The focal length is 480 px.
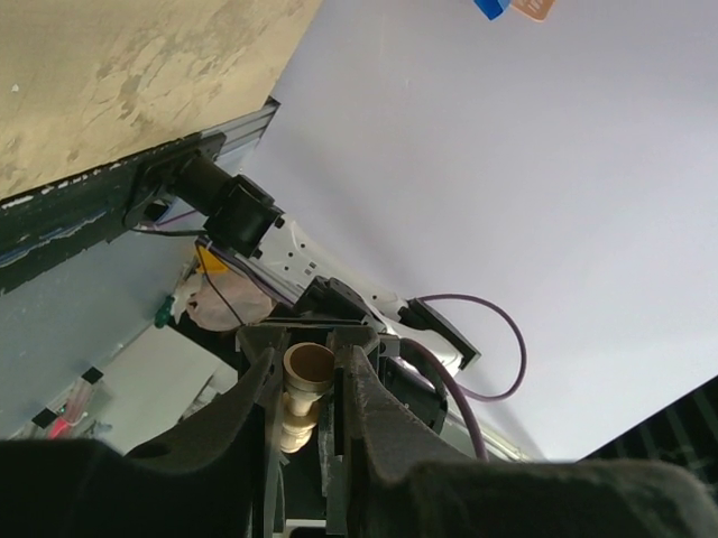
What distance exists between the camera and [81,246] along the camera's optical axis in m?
0.497

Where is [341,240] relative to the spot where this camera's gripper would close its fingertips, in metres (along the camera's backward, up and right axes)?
(-0.791, 0.082, -0.022)

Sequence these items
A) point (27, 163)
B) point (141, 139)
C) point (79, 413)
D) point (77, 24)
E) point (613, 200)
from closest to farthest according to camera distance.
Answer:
point (77, 24)
point (27, 163)
point (141, 139)
point (613, 200)
point (79, 413)

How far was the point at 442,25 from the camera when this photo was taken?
0.743 meters

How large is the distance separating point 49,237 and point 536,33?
2.287 ft

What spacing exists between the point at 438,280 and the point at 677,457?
181.5 centimetres

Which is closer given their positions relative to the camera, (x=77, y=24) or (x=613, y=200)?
(x=77, y=24)

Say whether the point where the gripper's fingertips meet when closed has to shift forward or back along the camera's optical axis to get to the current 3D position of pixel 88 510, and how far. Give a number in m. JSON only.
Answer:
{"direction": "back", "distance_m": 0.115}

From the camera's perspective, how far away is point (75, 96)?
349 mm

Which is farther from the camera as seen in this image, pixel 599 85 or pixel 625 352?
pixel 625 352

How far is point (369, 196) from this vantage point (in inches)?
34.94

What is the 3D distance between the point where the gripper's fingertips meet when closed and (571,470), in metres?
0.118

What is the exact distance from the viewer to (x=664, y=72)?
709mm

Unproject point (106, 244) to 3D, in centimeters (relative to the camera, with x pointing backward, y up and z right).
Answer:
(-56.3, 2.9, -30.2)

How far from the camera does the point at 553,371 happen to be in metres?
0.967

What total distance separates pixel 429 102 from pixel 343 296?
1.747 feet

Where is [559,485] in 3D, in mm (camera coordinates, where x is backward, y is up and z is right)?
(-32, -14, 13)

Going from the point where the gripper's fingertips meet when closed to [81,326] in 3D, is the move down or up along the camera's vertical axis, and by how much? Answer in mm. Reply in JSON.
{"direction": "down", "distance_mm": 56}

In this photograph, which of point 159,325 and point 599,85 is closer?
point 599,85

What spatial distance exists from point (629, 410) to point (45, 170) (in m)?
1.054

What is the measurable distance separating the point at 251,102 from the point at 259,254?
0.281 m

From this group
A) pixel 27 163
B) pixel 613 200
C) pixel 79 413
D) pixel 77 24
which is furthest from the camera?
pixel 79 413

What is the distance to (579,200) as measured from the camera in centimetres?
81.3

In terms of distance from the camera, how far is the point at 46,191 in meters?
0.388

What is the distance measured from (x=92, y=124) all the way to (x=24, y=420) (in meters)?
0.572

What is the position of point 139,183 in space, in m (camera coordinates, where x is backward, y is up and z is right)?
(-0.526, 0.095, -0.244)

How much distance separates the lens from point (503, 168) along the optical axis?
2.678ft
